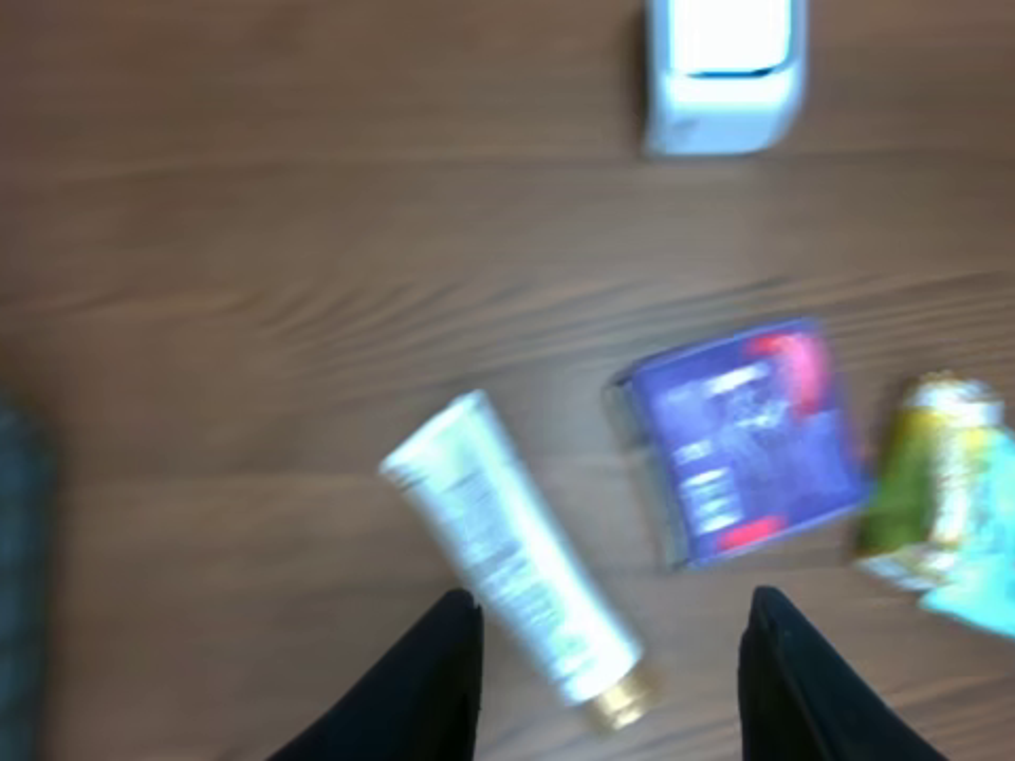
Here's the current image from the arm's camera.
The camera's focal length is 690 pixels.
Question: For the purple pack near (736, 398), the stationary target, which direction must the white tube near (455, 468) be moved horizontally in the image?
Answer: right

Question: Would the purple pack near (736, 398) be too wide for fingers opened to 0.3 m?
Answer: no

